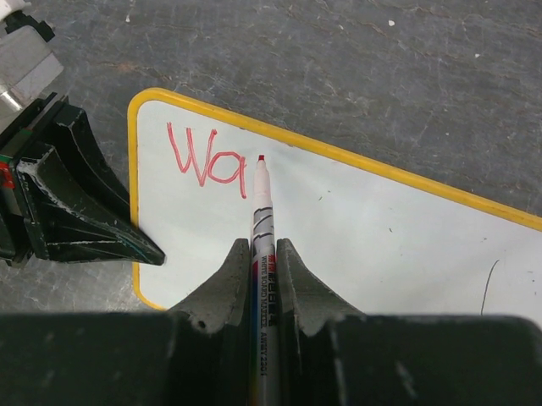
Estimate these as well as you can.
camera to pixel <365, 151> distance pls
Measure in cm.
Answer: Approximately 37.4 centimetres.
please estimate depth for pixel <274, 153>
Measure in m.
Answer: Approximately 0.202 metres.
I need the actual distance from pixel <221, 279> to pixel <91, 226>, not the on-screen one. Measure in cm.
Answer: Approximately 18.4 centimetres.
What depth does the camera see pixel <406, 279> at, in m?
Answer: Approximately 0.235 metres.
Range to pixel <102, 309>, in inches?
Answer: Approximately 13.7 inches.
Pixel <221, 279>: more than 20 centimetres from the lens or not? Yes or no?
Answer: No.
